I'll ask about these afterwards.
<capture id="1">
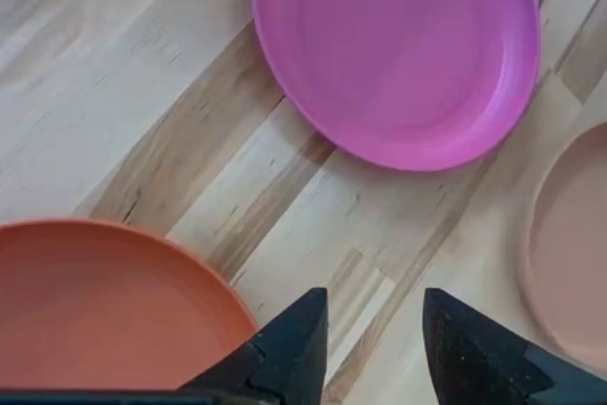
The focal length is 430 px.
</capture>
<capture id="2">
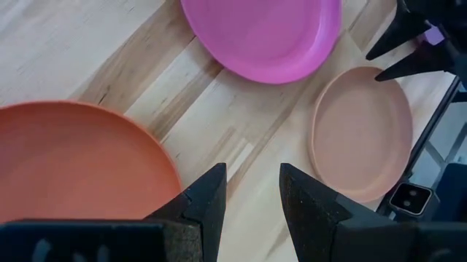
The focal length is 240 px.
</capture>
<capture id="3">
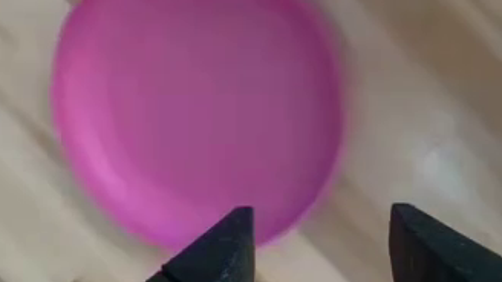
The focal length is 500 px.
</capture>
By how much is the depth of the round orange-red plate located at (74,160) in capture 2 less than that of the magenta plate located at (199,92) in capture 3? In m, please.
0.114 metres
